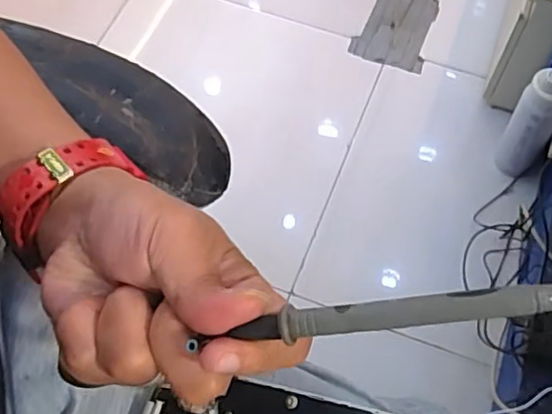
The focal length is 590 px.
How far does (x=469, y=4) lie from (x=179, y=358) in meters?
1.76

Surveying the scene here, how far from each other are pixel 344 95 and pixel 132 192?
3.725 ft

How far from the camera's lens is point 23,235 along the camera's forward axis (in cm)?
29.6

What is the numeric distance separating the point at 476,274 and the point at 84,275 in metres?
0.95

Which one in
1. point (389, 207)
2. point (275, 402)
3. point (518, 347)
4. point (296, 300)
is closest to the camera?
point (275, 402)

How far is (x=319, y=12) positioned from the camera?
2.13 meters

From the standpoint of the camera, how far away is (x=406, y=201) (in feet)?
3.90

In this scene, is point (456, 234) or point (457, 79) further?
point (457, 79)

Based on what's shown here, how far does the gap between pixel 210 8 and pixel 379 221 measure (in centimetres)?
66.3

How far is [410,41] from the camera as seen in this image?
130.2cm

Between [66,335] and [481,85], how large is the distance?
46.70 inches

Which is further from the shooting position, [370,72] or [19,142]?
[370,72]

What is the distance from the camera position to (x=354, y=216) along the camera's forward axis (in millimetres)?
1202

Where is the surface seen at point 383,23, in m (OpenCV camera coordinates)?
(0.247, -0.420, 1.340)

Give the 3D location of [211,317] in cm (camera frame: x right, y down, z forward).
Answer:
(-2.3, 4.0, 21.3)

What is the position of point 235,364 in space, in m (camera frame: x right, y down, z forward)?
(-0.014, 0.056, 0.211)

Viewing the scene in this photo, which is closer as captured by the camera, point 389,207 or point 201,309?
point 201,309

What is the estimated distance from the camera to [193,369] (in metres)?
0.22

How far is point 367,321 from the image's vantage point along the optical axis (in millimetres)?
202

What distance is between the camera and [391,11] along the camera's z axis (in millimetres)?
1352

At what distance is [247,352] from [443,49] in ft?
5.64

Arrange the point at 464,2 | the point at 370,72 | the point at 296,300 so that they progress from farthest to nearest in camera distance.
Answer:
the point at 464,2
the point at 370,72
the point at 296,300

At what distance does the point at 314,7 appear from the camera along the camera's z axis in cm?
213.5
